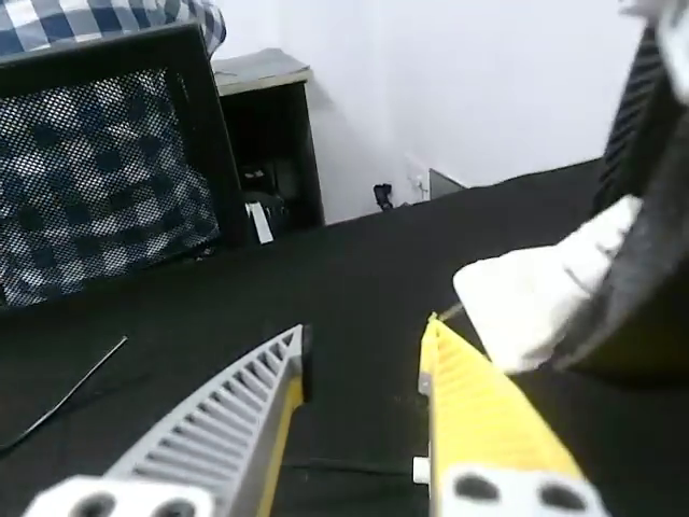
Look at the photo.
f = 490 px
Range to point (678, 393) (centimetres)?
26.4 centimetres

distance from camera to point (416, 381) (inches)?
11.6 inches

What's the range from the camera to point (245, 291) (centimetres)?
40.2 centimetres

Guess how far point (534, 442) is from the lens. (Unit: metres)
0.086 metres

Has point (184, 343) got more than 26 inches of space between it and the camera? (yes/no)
no

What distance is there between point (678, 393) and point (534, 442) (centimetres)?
23.8 centimetres

